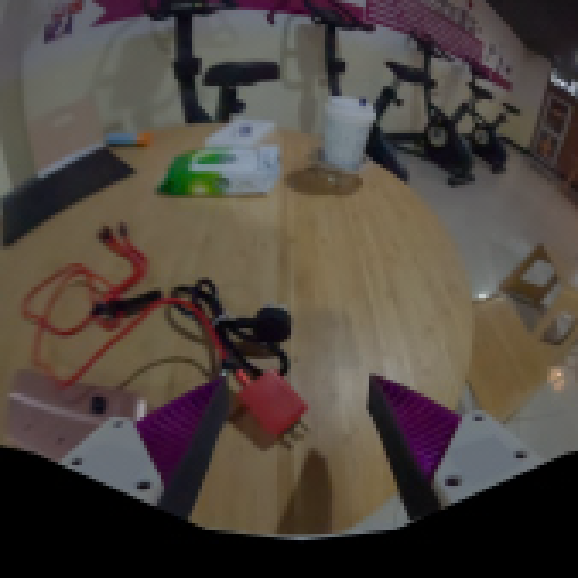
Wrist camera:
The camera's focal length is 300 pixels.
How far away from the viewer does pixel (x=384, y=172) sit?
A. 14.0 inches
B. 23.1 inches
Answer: B
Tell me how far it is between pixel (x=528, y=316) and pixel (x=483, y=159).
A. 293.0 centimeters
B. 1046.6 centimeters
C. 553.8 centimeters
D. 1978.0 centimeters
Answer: A
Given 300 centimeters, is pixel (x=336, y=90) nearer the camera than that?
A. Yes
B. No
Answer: A
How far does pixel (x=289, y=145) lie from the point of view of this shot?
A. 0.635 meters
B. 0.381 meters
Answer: A
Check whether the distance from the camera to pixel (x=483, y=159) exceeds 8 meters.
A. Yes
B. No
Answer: B
